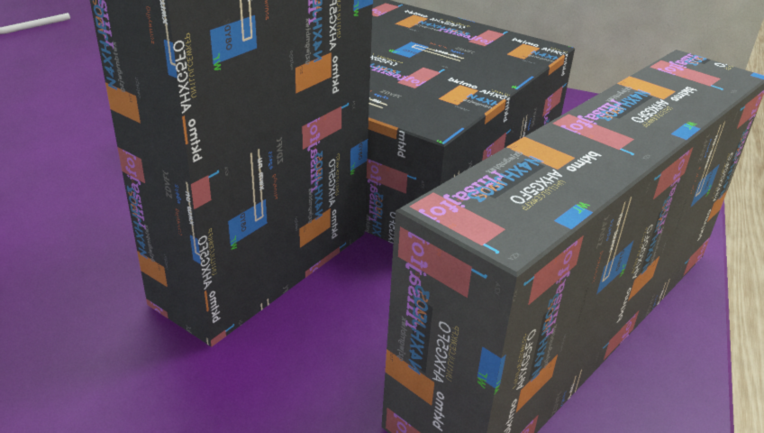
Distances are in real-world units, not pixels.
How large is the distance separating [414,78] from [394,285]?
0.162 meters

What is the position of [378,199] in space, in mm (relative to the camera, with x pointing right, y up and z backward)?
(-1, 8, -324)

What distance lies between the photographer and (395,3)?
435mm

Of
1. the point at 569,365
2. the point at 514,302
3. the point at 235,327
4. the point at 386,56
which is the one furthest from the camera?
the point at 386,56

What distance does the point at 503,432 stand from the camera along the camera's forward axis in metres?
0.216

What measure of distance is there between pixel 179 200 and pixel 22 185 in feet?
0.545

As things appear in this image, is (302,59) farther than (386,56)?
No

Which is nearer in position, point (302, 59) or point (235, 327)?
point (302, 59)

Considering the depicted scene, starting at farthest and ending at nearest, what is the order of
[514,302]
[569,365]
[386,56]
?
[386,56]
[569,365]
[514,302]

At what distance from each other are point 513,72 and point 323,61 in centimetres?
12.7

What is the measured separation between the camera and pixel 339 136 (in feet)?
0.948

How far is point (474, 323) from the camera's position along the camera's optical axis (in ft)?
0.620

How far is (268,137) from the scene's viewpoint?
253mm

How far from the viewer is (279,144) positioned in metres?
0.260

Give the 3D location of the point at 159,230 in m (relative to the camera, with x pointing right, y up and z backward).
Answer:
(-0.080, -0.005, -0.256)

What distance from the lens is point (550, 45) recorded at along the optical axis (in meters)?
0.387

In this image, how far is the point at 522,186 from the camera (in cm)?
20.5

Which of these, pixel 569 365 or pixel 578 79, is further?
pixel 578 79

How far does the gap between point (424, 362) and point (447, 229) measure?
48 mm

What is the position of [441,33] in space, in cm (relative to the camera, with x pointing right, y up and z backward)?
(3.3, 10.1, -39.5)

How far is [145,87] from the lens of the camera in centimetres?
22.1

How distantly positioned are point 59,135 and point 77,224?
0.094 m

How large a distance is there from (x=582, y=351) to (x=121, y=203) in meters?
0.230
